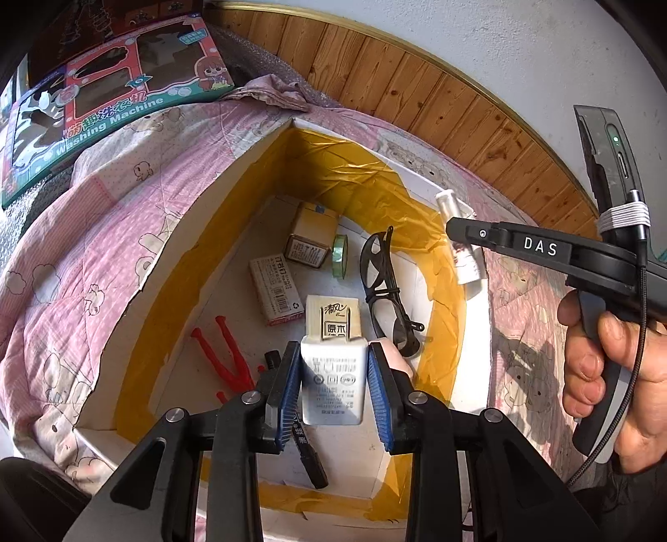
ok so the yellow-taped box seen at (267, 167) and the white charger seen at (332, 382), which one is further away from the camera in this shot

The yellow-taped box, by depth.

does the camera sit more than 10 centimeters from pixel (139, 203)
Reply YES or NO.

YES

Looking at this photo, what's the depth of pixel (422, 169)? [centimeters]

The depth is 49.2 centimeters.

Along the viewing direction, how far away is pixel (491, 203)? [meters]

0.552 meters or so.

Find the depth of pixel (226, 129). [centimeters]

Looks like 36.2 centimeters.

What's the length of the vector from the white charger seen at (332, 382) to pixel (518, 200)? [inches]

Estimated: 29.9 inches.

